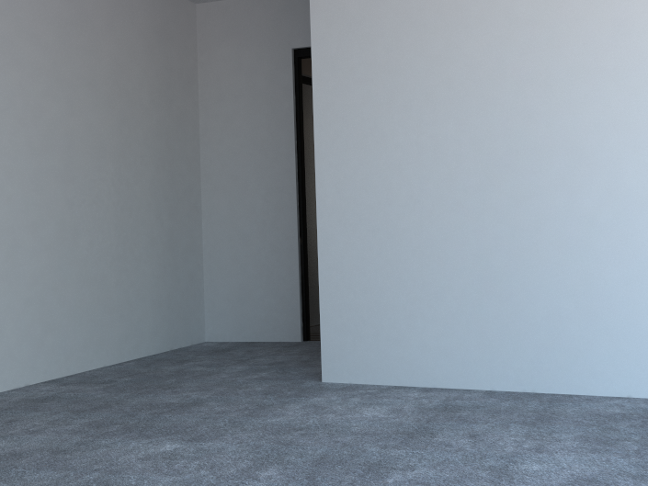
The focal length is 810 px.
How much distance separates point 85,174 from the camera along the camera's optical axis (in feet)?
16.5

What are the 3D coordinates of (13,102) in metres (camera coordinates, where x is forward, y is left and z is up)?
(4.54, 1.62, 0.75)

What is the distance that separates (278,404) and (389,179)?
3.82ft

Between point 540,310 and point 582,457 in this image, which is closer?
point 582,457

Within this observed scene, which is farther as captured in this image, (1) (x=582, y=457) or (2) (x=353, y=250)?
(2) (x=353, y=250)

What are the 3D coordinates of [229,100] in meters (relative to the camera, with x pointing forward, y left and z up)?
(6.04, 0.68, 1.04)

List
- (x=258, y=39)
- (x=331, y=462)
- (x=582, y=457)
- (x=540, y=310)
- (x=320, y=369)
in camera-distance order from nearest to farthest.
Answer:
(x=582, y=457) < (x=331, y=462) < (x=540, y=310) < (x=320, y=369) < (x=258, y=39)

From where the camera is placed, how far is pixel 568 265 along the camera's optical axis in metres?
3.44

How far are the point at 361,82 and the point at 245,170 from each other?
217 centimetres

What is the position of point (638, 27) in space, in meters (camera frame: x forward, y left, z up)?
(3.24, -1.32, 0.91)

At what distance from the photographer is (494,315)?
3.63m

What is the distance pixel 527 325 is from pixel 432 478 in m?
1.33

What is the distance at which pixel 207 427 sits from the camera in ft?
10.8

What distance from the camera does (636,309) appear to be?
3279 mm

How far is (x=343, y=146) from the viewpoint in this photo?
4.05 metres

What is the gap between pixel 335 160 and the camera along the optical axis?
4081 mm

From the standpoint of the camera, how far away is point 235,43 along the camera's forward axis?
6.02 meters

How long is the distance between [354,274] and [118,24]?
97.7 inches

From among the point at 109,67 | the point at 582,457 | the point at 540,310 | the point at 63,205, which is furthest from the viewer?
the point at 109,67

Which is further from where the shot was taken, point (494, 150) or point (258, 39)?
point (258, 39)

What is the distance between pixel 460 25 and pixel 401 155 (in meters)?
0.68

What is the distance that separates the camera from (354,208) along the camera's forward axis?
4024 millimetres

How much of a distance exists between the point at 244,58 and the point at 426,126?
255 centimetres
